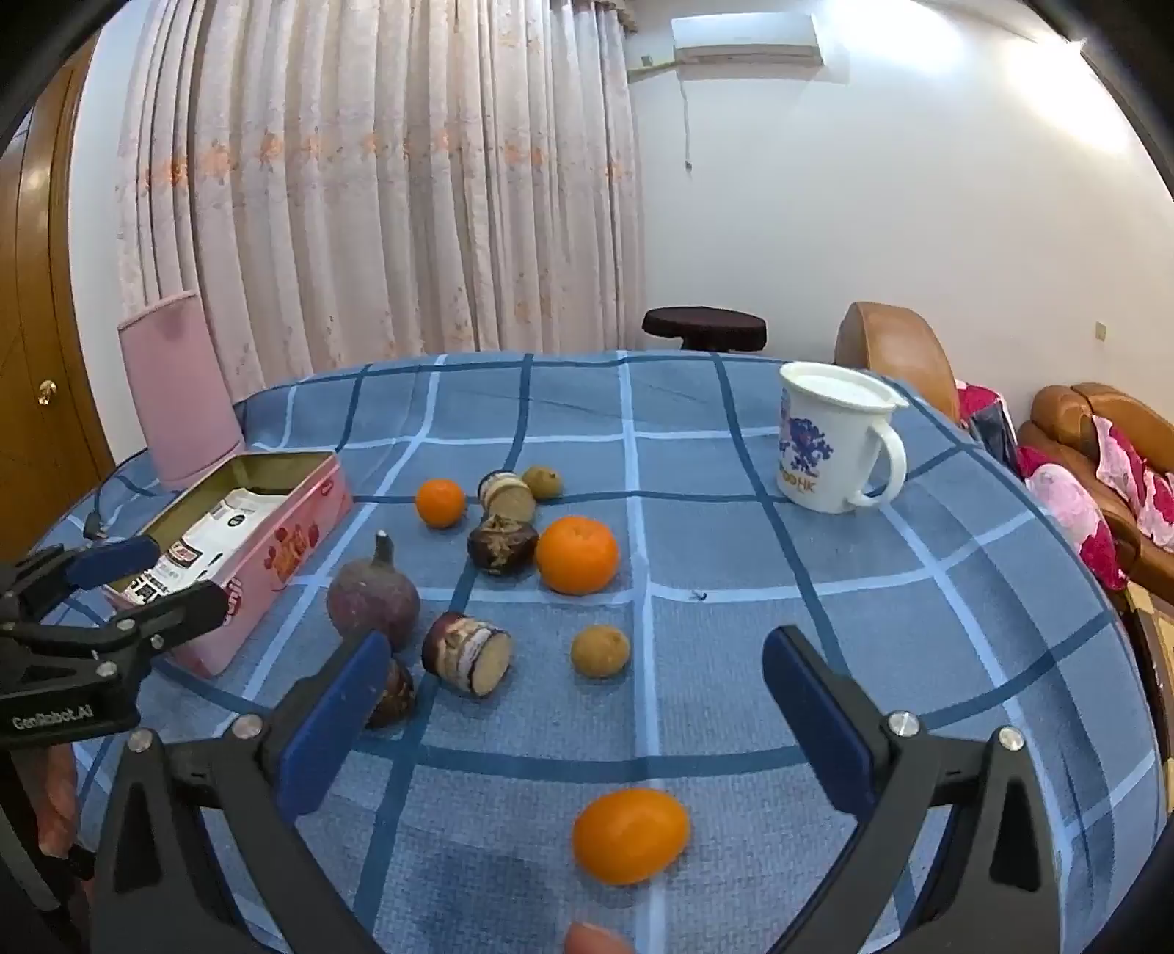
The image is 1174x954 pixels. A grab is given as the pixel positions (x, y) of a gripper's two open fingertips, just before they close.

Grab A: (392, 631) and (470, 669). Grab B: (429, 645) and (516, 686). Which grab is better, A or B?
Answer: B

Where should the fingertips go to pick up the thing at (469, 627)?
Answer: [[434, 726], [491, 616]]

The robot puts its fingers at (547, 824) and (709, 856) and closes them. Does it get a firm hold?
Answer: Yes

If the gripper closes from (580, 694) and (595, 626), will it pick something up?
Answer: Yes

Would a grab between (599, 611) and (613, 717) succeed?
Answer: Yes

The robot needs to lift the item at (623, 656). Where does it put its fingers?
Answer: [[533, 672], [663, 643]]

